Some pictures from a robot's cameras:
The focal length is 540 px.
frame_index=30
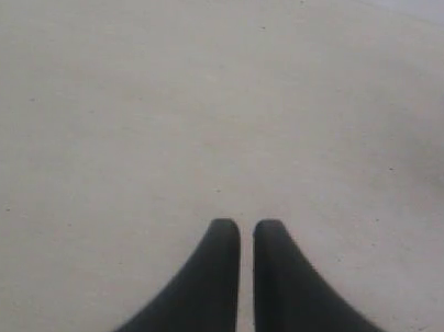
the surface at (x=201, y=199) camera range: 0.33 meters.
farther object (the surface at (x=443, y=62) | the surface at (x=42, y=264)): The surface at (x=443, y=62).
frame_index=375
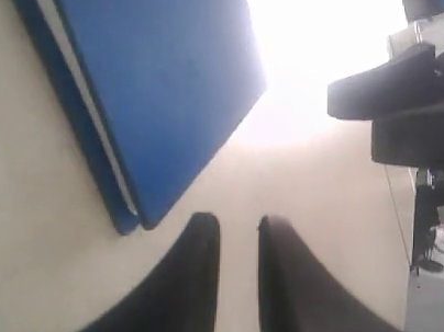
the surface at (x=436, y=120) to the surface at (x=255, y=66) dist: 0.12 meters.
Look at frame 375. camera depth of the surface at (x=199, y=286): 0.09 meters.
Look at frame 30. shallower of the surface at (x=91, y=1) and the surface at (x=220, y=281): The surface at (x=220, y=281).
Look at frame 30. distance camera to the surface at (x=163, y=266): 0.29 meters.
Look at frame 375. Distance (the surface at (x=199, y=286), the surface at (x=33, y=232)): 0.11 meters.
